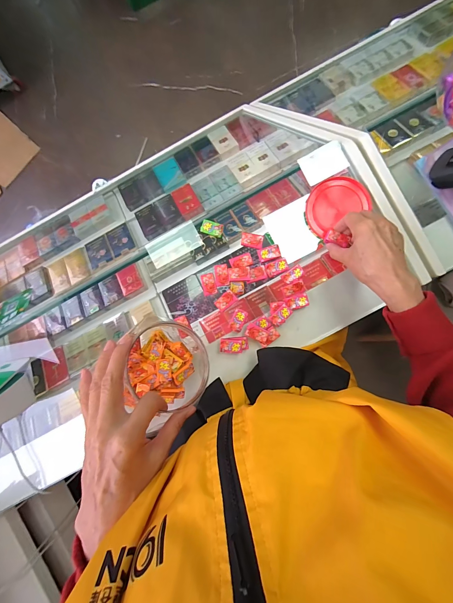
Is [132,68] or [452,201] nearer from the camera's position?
[452,201]

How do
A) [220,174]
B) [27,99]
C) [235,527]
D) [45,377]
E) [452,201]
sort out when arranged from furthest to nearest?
[27,99] → [220,174] → [45,377] → [452,201] → [235,527]

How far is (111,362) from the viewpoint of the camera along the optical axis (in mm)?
262

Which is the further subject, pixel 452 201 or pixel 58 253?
pixel 58 253

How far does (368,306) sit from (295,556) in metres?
0.362

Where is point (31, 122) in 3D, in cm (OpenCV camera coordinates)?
(-89.9, -82.7, 120.7)

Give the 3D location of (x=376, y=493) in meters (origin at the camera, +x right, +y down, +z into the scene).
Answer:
(0.089, 0.113, 0.154)

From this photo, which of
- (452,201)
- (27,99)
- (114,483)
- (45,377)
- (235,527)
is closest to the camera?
(235,527)

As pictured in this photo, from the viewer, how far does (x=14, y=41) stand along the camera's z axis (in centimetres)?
118.4

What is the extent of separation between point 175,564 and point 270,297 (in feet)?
1.468

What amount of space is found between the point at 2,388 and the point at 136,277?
1.098ft

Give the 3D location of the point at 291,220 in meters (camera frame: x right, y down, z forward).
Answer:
(0.151, -0.187, 0.609)

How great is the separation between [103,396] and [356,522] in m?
0.217

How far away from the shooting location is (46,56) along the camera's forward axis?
121.4 cm

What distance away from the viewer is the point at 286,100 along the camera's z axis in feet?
5.247

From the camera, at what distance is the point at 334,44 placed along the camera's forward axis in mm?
1260

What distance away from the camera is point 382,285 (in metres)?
0.323

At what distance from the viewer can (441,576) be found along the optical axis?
12.2 centimetres

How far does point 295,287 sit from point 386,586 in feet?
1.095

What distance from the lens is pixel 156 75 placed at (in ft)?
4.173

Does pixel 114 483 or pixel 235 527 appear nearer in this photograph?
pixel 235 527

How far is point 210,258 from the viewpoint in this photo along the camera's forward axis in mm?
628

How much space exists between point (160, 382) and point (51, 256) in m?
0.546
